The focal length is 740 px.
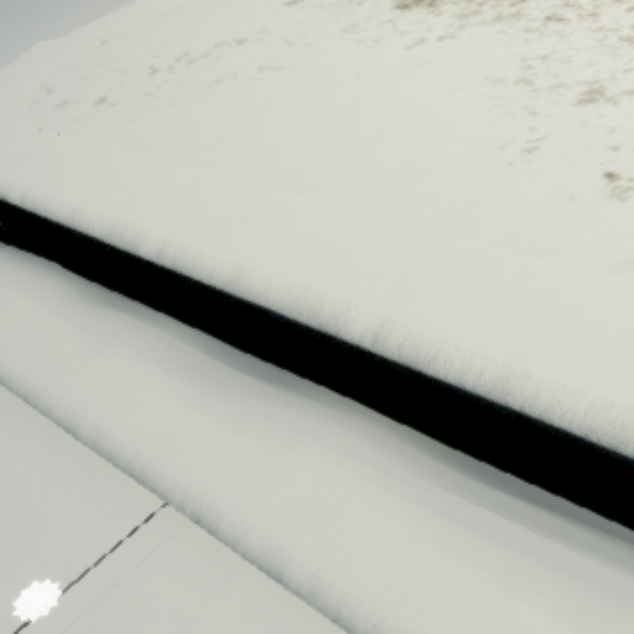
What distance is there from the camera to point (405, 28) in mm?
2846

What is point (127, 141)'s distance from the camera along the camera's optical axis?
238 cm

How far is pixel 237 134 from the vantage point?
2325 millimetres

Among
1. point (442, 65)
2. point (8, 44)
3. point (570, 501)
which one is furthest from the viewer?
point (8, 44)

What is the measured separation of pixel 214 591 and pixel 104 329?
85 centimetres

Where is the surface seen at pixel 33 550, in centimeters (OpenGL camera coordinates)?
(-59, -48, -140)

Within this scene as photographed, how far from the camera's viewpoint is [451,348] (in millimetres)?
1318

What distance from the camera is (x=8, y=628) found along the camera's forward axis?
1258 millimetres

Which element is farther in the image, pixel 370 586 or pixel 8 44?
pixel 8 44

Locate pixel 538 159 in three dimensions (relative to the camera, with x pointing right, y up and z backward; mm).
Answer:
(515, 355, -1909)

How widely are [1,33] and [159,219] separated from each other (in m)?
3.91

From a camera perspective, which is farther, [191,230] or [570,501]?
[191,230]

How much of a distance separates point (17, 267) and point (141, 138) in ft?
1.85

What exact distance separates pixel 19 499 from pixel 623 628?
3.93 ft

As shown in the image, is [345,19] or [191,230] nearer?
[191,230]

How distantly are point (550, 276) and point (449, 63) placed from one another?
49.4 inches

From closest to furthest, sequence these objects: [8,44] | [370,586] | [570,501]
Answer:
[370,586] < [570,501] < [8,44]

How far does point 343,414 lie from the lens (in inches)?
59.6

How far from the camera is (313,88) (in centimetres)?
250

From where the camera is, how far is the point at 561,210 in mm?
1699

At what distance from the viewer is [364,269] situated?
5.10 ft

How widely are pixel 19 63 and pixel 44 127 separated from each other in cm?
84

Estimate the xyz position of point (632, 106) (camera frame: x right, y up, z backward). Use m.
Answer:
(0.77, 0.50, -2.05)
